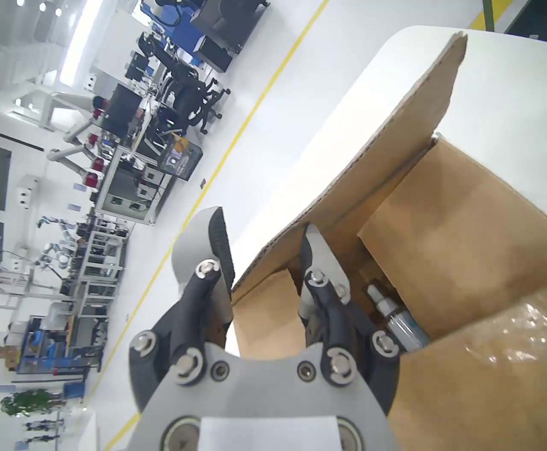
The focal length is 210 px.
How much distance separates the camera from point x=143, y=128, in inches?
Roughly 102.0 inches.
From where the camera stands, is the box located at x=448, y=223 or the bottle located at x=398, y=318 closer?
It's the box.
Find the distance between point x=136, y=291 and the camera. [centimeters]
Roughly 328.8 centimeters.
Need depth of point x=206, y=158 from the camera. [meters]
Maybe 2.573 meters.
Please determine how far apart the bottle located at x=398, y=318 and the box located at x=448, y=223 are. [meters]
0.152 meters or so.
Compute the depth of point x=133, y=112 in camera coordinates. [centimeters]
Its depth is about 284.1 centimeters.
